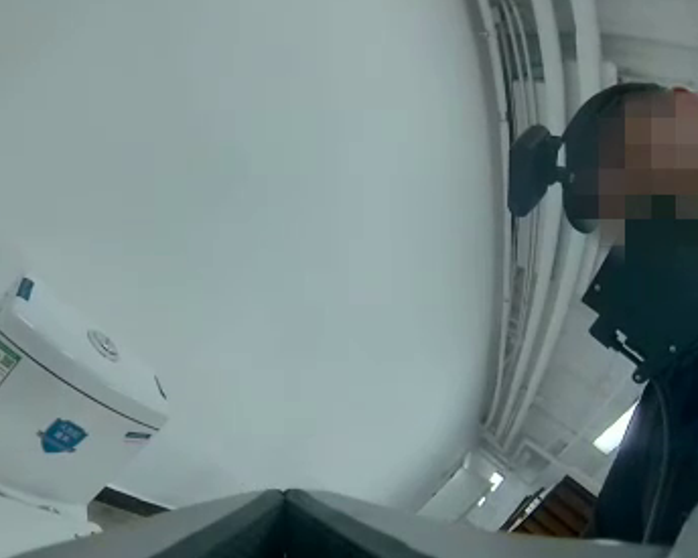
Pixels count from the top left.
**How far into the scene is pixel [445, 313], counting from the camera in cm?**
234.5 cm

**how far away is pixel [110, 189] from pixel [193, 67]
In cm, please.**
42.7 cm

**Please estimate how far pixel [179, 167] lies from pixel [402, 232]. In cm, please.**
114.2 cm

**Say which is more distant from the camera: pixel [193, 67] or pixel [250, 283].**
pixel [250, 283]

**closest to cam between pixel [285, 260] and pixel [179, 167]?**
pixel [179, 167]

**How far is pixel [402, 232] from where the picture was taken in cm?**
165.0 cm

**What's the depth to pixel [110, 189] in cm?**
68.5 cm

